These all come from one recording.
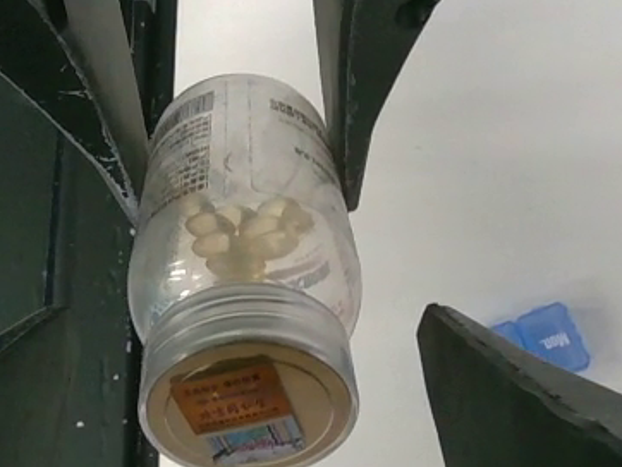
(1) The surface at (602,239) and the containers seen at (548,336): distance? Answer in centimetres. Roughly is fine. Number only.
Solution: 7
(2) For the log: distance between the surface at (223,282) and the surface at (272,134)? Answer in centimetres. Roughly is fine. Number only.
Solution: 5
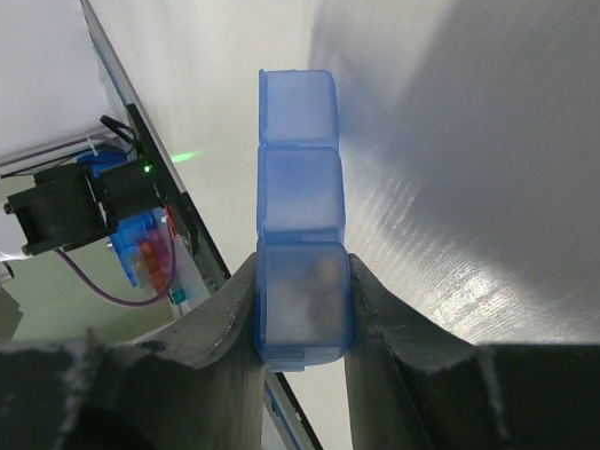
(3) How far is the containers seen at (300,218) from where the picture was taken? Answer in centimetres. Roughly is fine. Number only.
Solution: 11
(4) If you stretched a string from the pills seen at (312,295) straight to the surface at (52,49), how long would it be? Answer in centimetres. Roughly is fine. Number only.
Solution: 74
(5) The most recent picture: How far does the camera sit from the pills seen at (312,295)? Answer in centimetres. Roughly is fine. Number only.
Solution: 11
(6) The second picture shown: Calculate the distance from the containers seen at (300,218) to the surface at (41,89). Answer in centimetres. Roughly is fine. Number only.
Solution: 77
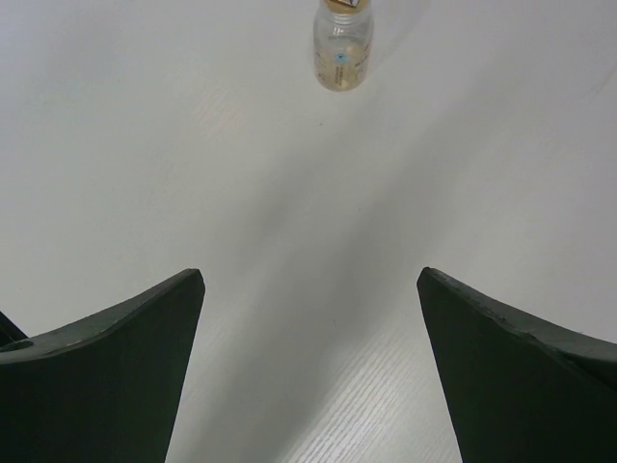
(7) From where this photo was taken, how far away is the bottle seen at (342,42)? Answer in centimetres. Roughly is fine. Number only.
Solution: 30
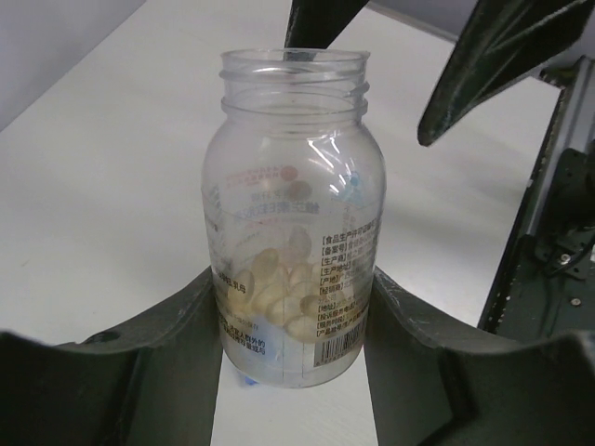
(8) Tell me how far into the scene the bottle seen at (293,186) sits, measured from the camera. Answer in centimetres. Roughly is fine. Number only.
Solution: 8
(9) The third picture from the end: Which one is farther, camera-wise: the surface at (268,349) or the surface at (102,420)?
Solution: surface at (268,349)
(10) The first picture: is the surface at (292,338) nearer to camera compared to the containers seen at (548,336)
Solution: Yes.
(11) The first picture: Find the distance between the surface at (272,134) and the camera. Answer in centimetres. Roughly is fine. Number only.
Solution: 16
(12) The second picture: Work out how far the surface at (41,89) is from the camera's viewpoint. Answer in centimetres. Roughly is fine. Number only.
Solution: 72
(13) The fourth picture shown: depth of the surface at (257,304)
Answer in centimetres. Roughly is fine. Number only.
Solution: 10
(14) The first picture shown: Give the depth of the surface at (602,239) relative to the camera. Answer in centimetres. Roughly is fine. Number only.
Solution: 42
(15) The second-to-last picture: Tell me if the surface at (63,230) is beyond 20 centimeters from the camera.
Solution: Yes.
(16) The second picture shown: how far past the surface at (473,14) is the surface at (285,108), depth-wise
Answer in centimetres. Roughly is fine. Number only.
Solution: 3
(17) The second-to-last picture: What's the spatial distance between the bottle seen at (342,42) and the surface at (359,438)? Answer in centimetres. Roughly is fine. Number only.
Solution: 32
